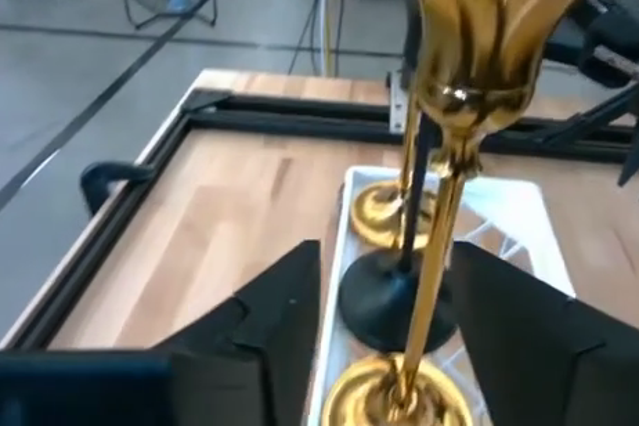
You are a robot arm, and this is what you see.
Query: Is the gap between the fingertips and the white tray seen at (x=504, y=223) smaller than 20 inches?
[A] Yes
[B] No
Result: A
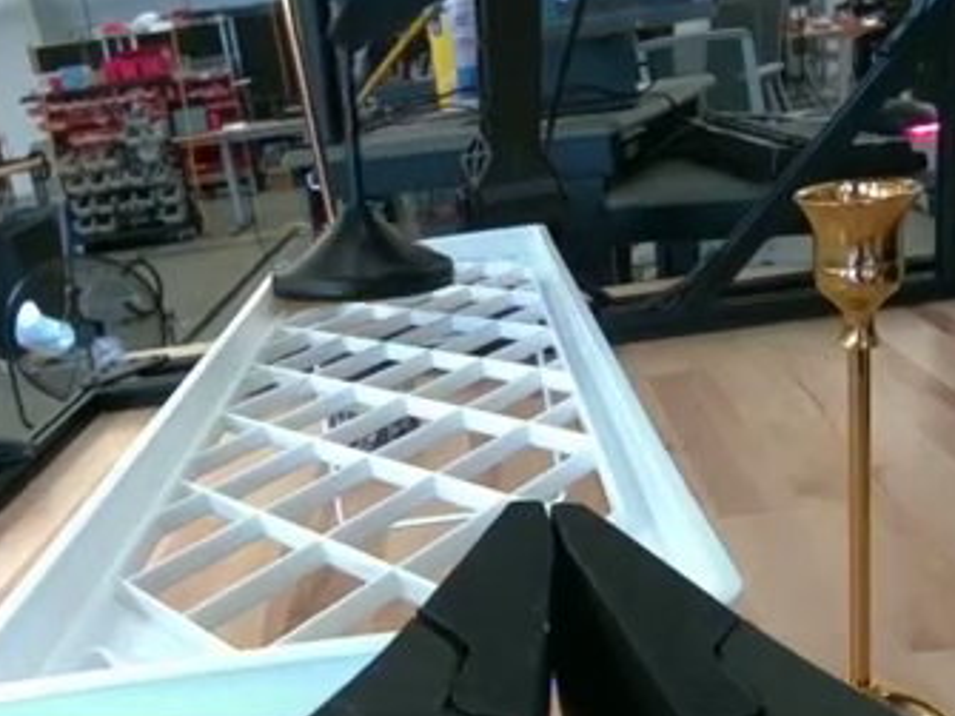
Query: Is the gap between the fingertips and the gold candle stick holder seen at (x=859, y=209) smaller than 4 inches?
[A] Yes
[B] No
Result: B
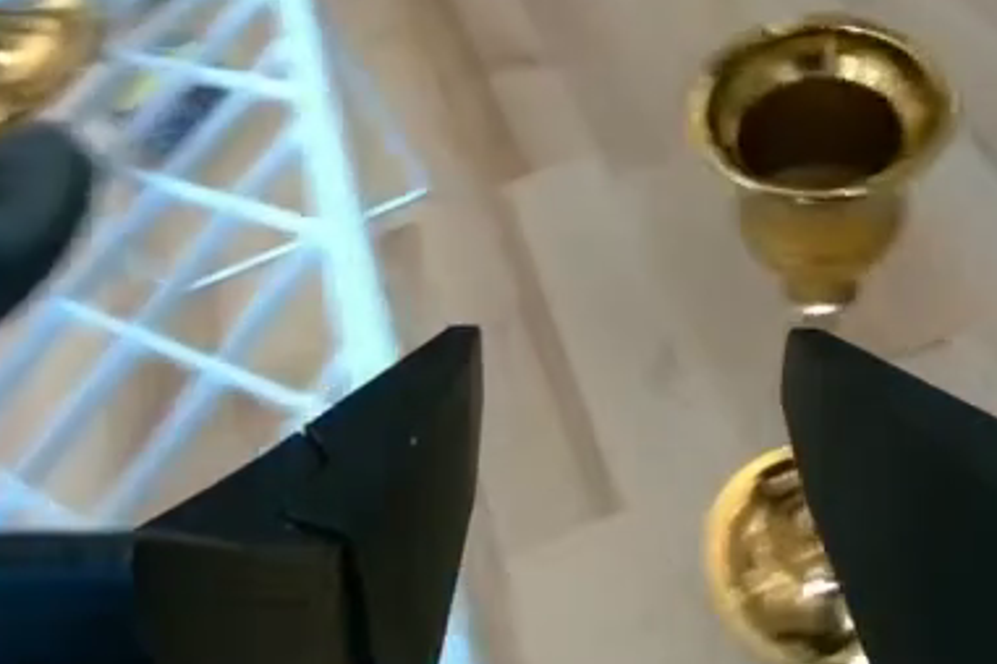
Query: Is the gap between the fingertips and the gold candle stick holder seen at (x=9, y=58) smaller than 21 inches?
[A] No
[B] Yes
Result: B
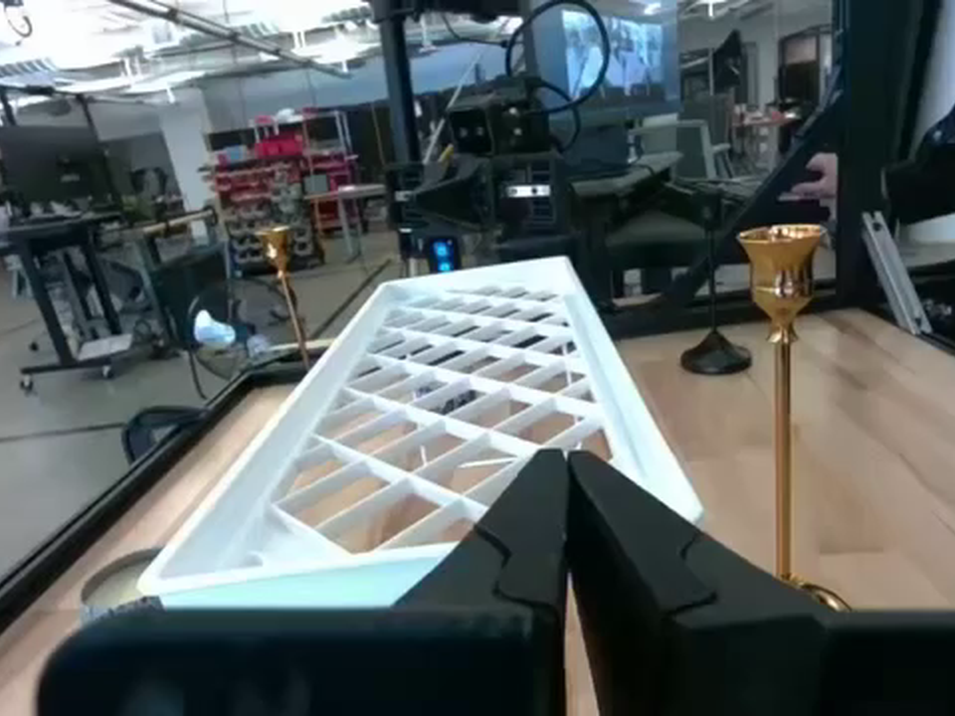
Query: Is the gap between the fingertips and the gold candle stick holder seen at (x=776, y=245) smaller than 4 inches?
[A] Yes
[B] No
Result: B
